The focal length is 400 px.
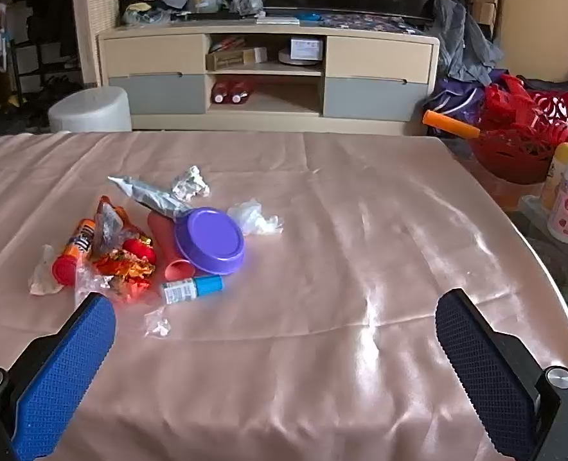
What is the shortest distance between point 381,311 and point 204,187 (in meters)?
0.251

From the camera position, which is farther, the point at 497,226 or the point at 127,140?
the point at 127,140

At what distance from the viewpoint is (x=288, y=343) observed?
307mm

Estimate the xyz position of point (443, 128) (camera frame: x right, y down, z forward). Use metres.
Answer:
(0.240, -0.148, 0.545)

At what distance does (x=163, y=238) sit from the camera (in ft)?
1.219

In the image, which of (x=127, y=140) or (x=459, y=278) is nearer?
(x=459, y=278)

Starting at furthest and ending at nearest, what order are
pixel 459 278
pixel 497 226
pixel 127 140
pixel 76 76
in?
pixel 76 76, pixel 127 140, pixel 497 226, pixel 459 278

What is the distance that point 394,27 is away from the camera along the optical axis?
1487 mm

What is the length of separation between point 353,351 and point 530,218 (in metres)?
0.340

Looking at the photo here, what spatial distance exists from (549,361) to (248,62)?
1610 mm

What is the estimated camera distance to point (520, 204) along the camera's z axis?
48.4 centimetres

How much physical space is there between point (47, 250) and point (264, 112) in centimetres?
137.6

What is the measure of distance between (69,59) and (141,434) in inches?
80.69

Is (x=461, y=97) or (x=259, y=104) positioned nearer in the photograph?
(x=461, y=97)

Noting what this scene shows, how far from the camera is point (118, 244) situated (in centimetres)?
36.1

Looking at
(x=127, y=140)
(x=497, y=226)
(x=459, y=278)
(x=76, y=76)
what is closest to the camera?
(x=459, y=278)

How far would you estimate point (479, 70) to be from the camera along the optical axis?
1.476 m

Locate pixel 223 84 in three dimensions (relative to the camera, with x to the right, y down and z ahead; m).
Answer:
(-0.271, -0.649, 1.667)

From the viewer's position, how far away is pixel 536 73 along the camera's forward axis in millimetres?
1474

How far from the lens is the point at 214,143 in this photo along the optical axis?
616 millimetres

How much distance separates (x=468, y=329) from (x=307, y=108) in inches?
65.20

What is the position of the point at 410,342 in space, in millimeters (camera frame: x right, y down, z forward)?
(103, 93, 304)

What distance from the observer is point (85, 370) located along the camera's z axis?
0.297ft
